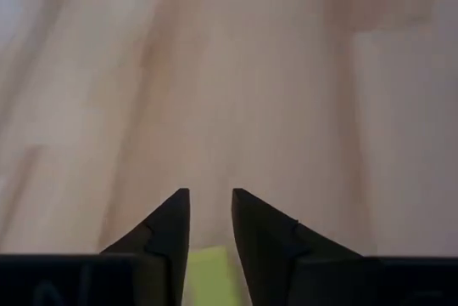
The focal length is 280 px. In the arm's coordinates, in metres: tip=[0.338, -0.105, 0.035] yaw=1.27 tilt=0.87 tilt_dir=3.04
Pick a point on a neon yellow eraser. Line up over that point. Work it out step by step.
Neon yellow eraser: at (209, 276)
Going straight down, the gripper lands at: (227, 229)
Offset right in the picture ~ -0.011 m
Offset up in the picture ~ -0.023 m
Picture right, in the arm's axes = (cos(yaw), sin(yaw)) = (cos(1.27), sin(1.27)) = (0.296, 0.955)
Picture up, in the arm's axes = (-sin(yaw), cos(yaw)) = (-0.955, 0.296)
Move = offset right * picture right + offset up * picture up = -0.011 * (0.296, 0.955) + (-0.023) * (-0.955, 0.296) = (0.019, -0.017) m
Target = tip + move = (0.338, -0.105) + (0.019, -0.017) = (0.357, -0.122) m
Length of the move = sqrt(0.019**2 + (-0.017)**2) = 0.025 m
Lined up before the move (within 0.02 m)? 0.025 >= 0.02, so no
